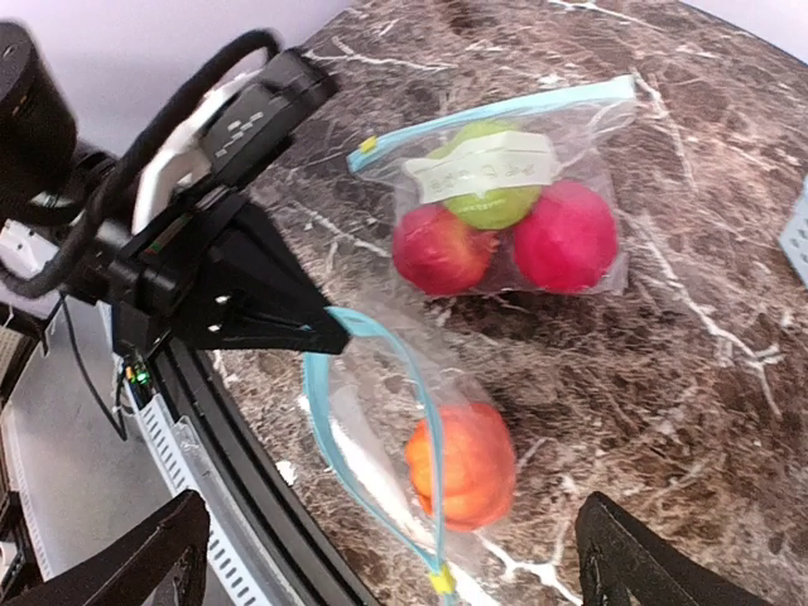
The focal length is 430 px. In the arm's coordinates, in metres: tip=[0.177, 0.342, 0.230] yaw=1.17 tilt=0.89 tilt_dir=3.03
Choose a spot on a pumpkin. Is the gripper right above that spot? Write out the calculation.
Pumpkin: at (477, 451)
Going straight down, the gripper lands at: (482, 492)
Error right in the image ≈ -0.001 m
Error up in the image ≈ 0.023 m
Image right, in the arm's axes = (cos(yaw), sin(yaw)) = (cos(1.17), sin(1.17)) = (0.390, 0.921)
Image up, in the arm's axes = (-sin(yaw), cos(yaw)) = (-0.921, 0.390)
Move = error right · image right + error up · image up = -0.001 · (0.390, 0.921) + 0.023 · (-0.921, 0.390) = (-0.022, 0.008) m
Target = tip + move = (0.177, 0.342) + (-0.022, 0.008) = (0.155, 0.350) m
Length of the move = √((-0.022)² + 0.008²) = 0.023 m
Lined up (within 0.02 m)? 0.023 ≥ 0.02, so no
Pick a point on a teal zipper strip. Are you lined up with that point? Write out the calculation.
Teal zipper strip: at (619, 89)
Going straight down, the gripper lands at: (482, 492)
Error right in the image ≈ 0.124 m
Error up in the image ≈ 0.238 m
Image right, in the arm's axes = (cos(yaw), sin(yaw)) = (cos(1.17), sin(1.17)) = (0.390, 0.921)
Image up, in the arm's axes = (-sin(yaw), cos(yaw)) = (-0.921, 0.390)
Move = error right · image right + error up · image up = 0.124 · (0.390, 0.921) + 0.238 · (-0.921, 0.390) = (-0.171, 0.207) m
Target = tip + move = (0.177, 0.342) + (-0.171, 0.207) = (0.006, 0.549) m
Length of the move = √((-0.171)² + 0.207²) = 0.268 m
Lined up (within 0.02 m)? 0.268 ≥ 0.02, so no
